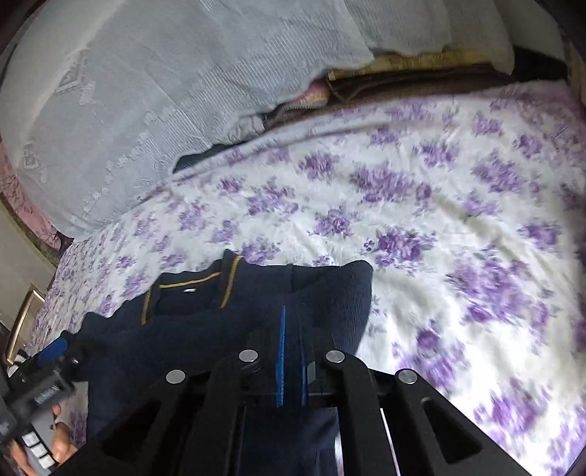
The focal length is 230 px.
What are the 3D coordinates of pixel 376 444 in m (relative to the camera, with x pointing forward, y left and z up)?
(0.038, -0.021, -0.051)

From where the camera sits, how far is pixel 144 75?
0.403 m

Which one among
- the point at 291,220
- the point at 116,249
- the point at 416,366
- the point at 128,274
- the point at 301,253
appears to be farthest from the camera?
the point at 116,249

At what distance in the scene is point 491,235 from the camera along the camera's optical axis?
0.491 ft

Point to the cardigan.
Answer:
(198, 323)

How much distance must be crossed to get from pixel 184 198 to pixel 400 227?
1.307 ft

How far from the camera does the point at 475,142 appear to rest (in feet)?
0.708

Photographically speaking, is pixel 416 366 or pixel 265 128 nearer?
pixel 416 366

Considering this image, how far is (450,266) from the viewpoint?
0.153 meters

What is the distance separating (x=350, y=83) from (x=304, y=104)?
0.381 ft

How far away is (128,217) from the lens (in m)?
0.520

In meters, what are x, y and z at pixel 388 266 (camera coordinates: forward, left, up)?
(0.178, -0.077, -0.023)

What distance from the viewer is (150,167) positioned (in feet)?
1.927

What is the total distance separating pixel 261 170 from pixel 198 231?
0.451 ft

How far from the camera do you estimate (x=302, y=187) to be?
303mm

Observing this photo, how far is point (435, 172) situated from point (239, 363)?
264mm

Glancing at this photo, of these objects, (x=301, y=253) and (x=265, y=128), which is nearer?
(x=301, y=253)

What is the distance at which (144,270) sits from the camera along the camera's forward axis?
34.6cm
